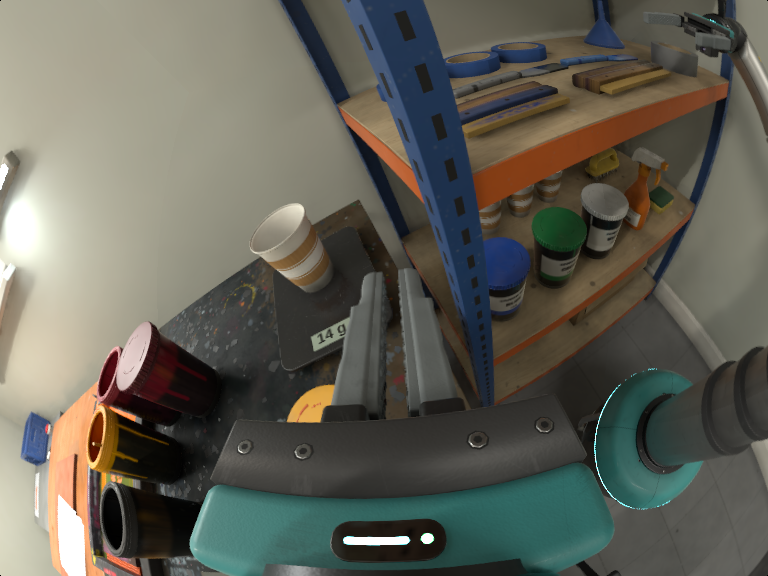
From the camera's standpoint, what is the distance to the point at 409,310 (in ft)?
0.40

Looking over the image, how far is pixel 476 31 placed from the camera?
45.6 cm

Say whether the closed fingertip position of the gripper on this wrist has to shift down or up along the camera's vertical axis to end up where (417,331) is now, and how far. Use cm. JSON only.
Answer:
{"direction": "down", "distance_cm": 1.9}

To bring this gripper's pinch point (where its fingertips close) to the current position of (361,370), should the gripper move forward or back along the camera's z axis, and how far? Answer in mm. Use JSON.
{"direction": "back", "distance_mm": 77}

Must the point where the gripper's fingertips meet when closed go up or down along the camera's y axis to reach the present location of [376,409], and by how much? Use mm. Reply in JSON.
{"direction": "down", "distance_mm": 37}

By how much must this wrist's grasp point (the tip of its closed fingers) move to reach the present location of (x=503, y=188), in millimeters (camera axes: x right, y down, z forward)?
(105, -89, 70)

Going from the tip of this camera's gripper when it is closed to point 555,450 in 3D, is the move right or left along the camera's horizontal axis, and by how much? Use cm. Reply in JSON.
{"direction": "right", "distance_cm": 2.9}

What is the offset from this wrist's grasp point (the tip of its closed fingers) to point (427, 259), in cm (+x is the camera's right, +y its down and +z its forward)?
(10.9, -7.2, 57.9)

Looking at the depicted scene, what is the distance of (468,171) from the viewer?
21.2cm

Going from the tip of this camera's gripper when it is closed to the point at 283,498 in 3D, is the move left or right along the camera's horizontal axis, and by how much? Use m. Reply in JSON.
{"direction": "left", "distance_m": 0.024}

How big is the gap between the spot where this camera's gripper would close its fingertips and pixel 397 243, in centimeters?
69.7

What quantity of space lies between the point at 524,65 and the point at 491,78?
134 mm

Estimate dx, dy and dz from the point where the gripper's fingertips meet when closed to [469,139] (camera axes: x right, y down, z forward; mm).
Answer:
(80, -145, 84)

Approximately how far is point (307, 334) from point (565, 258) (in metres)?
0.48

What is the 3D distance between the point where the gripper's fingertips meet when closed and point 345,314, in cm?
22.0

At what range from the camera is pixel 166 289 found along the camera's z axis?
0.67 m

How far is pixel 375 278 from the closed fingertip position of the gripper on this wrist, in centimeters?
1.6

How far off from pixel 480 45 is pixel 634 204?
54.0cm

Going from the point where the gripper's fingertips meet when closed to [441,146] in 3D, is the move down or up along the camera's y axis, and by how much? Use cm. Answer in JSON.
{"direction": "up", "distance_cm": 10.0}

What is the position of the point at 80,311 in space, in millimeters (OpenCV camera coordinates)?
(-995, 77, 568)
